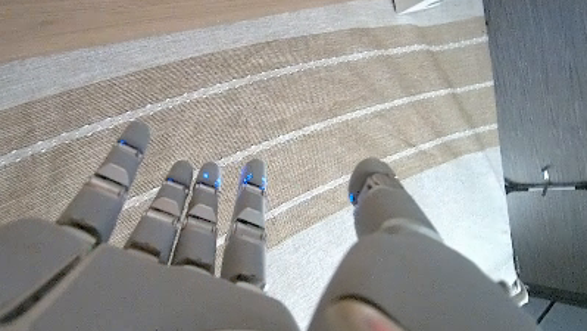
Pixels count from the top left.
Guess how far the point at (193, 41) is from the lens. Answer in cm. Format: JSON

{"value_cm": 52.5}

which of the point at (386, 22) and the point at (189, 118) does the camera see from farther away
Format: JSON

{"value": "point at (386, 22)"}

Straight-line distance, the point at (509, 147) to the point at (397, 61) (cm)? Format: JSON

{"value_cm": 211.8}

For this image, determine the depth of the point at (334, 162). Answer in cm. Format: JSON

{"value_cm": 68.5}

